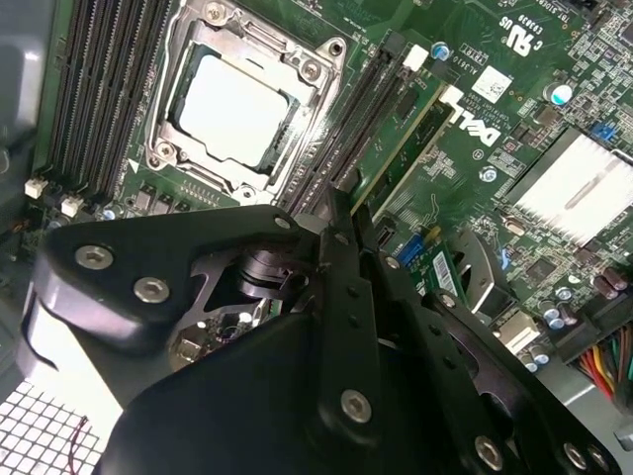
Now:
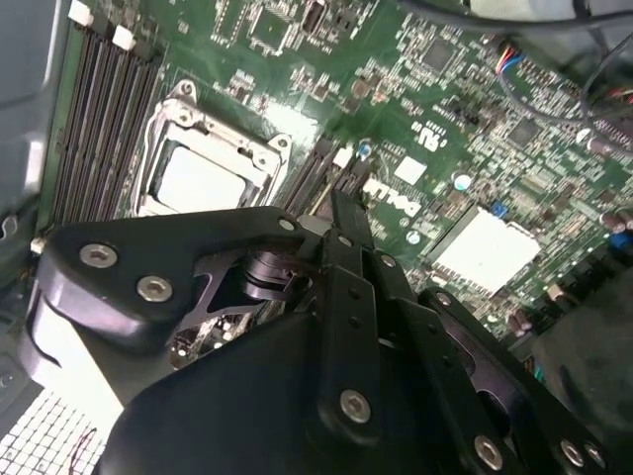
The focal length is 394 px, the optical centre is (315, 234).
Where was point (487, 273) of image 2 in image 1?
[576, 220]
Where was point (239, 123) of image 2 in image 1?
[284, 21]
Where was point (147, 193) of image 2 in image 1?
[166, 120]
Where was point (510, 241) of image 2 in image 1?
[611, 176]
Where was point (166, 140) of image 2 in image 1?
[192, 45]
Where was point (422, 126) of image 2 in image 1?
[513, 22]
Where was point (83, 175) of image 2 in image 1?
[88, 99]
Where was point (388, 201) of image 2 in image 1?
[461, 126]
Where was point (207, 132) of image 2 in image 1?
[242, 33]
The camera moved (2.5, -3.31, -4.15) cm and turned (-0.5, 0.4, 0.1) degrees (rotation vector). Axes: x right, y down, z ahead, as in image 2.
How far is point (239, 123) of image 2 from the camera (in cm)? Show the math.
Same point in image 1: (284, 21)
Lens distortion: small
Corrected for the turn = (284, 21) rotated by (0.5, -0.4, -0.1) degrees = (281, 16)
Parallax in y = 16 - 123 = -107 px
Pixels from centre = 16 - 234 = -218 px
Depth = (focal length * move down - pixels from centre * move ahead) / parallax = (394 * (-3.31) - (-218) * (-4.15)) / (-107) = (-1304.14 - 904.7) / (-107) = -2208.84 / (-107) = 20.6 cm
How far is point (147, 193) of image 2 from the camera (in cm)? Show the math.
Same point in image 1: (166, 120)
Lens distortion: small
Corrected for the turn = (166, 120) rotated by (0.5, -0.4, -0.1) degrees = (162, 116)
Parallax in y = 116 - 193 = -77 px
Pixels from centre = 116 - 234 = -118 px
Depth = (focal length * move down - pixels from centre * move ahead) / parallax = (394 * (-3.31) - (-118) * (-4.15)) / (-77) = (-1304.14 - 489.7) / (-77) = -1793.84 / (-77) = 23.3 cm
